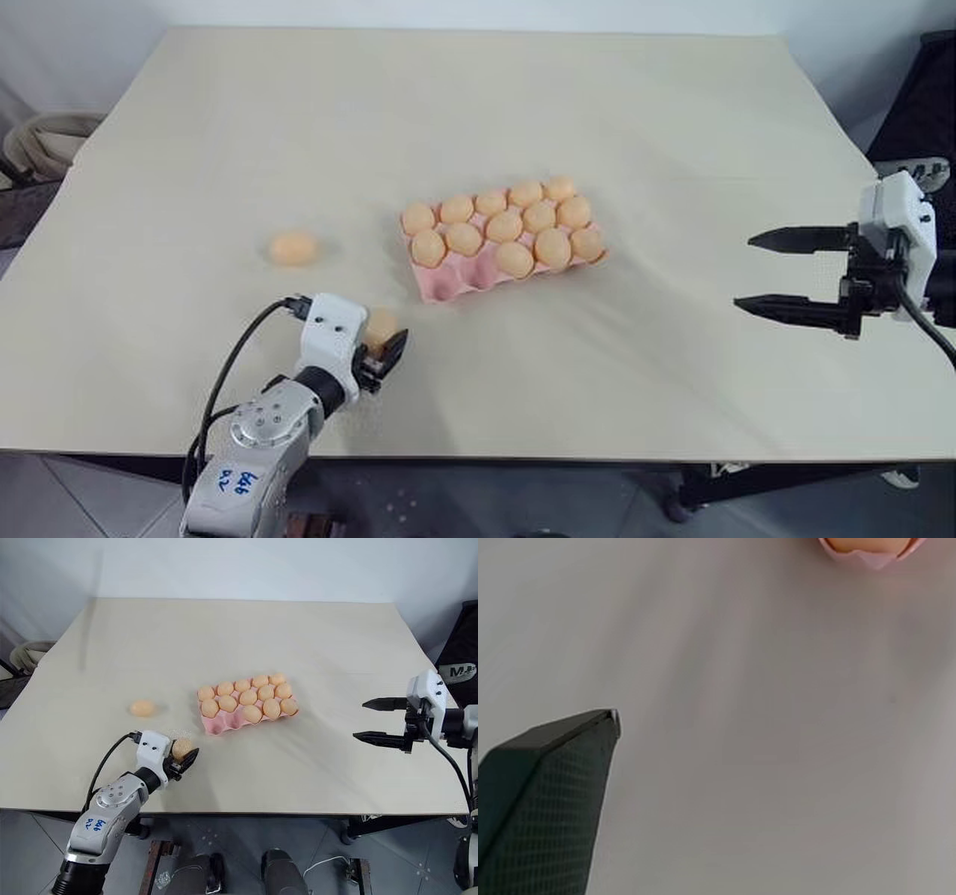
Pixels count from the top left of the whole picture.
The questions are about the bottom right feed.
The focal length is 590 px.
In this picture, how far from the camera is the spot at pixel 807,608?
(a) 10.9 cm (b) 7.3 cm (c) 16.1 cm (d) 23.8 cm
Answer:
d
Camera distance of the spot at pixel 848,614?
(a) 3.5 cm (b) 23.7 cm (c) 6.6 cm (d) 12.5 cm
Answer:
b
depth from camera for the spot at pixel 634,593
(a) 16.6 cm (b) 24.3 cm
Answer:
b
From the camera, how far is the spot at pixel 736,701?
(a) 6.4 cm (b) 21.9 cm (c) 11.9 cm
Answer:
b
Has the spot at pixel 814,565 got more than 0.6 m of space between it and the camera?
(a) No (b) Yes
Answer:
a
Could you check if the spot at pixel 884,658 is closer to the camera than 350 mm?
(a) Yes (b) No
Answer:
a
